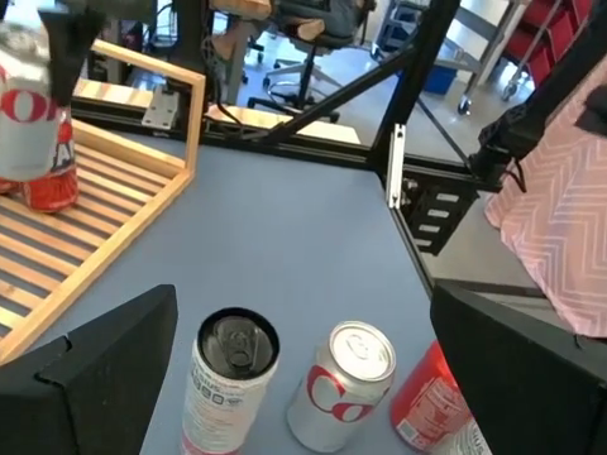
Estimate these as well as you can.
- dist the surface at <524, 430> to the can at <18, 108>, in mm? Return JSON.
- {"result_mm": 385}
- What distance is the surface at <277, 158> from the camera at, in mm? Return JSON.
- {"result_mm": 801}
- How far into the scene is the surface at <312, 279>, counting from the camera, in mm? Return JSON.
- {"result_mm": 562}
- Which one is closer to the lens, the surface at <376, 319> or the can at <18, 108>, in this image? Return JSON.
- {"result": "can at <18, 108>"}
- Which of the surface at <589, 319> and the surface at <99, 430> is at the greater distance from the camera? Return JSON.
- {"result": "surface at <589, 319>"}
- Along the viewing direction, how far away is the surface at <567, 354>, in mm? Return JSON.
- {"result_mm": 70}
